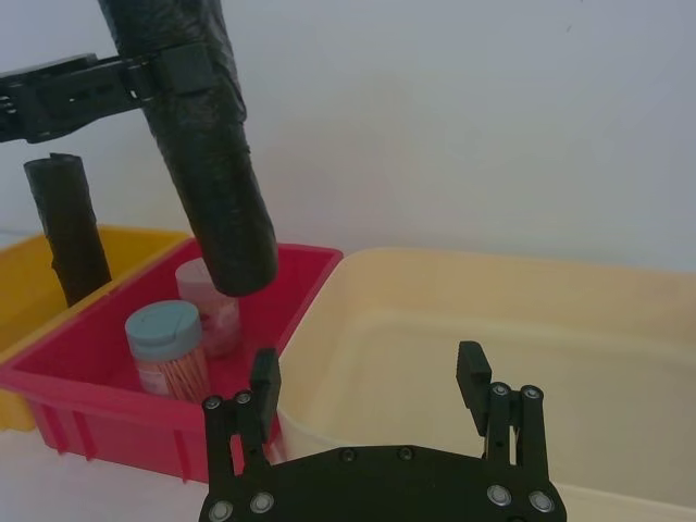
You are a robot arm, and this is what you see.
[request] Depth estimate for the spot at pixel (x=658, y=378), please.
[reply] 367 millimetres
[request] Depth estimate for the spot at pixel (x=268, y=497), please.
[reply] 101 millimetres
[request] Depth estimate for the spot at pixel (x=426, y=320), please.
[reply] 442 millimetres
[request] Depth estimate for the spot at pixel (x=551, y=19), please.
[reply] 406 millimetres
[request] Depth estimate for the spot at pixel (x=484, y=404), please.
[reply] 145 millimetres
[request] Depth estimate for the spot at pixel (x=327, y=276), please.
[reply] 383 millimetres
